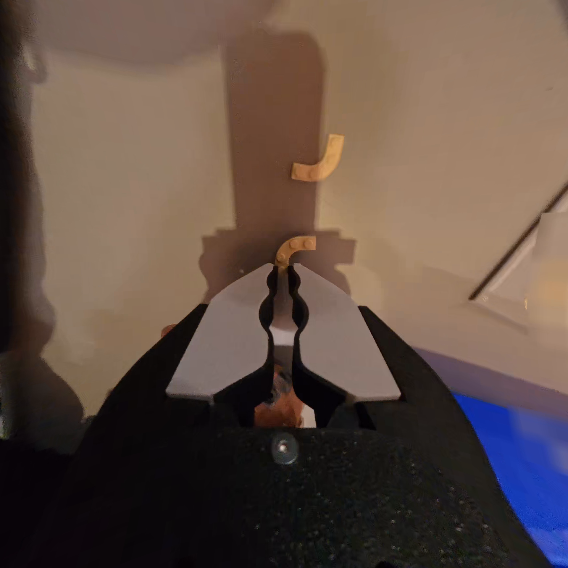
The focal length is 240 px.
Query: How far is the tan curved studded plate at column 295, row 248 from where the picture was taken? Reply in plain English.
Result: 13.9 centimeters, roughly.
Query: Quick one: the surface at column 412, row 67 nearer the lens than the surface at column 415, row 210? (yes/no)
Result: Yes.
Query: Estimate the distance from the camera to the surface at column 296, row 224. Reply in plain English.
Result: It's about 14.5 centimeters away.
Query: Quick one: the surface at column 92, row 393 nearer the lens than the surface at column 559, row 135? (yes/no)
Result: No.
Query: Of the surface at column 91, row 498 and the surface at column 194, row 46, which sits deeper in the scene? Reply in plain English.
Result: The surface at column 194, row 46 is farther.
